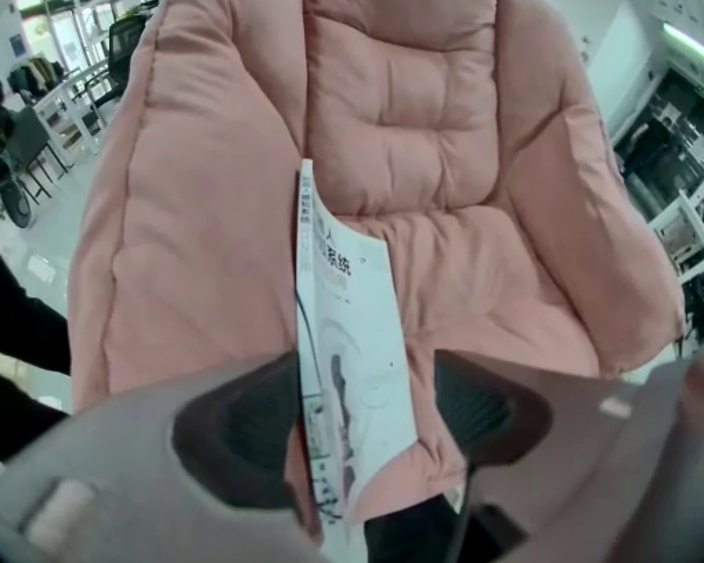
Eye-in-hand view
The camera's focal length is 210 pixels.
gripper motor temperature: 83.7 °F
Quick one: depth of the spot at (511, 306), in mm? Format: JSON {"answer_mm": 266}
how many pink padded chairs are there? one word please one
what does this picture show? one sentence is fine a gripper is reaching toward a white book with chinese writing on a pink cushioned chair in a bright office-like room.
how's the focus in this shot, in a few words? a bit soft and blurry
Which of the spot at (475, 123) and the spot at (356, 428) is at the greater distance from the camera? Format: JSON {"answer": "spot at (475, 123)"}
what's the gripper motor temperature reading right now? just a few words 83.7 °F
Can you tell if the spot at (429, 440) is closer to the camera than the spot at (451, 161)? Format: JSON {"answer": true}
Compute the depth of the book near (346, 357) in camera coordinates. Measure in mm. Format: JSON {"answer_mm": 178}
